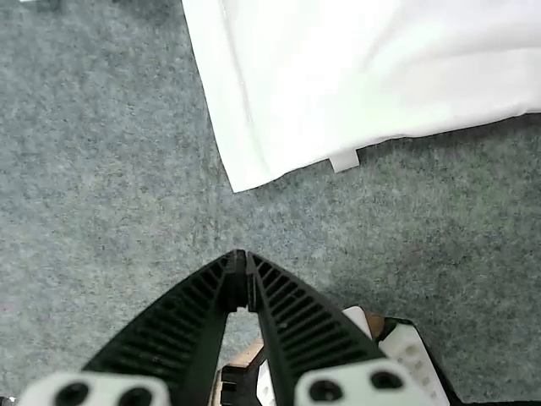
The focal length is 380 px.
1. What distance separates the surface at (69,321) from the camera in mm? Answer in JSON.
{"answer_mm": 250}
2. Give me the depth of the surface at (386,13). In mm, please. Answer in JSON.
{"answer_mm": 182}
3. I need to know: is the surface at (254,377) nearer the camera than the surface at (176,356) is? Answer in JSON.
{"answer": false}
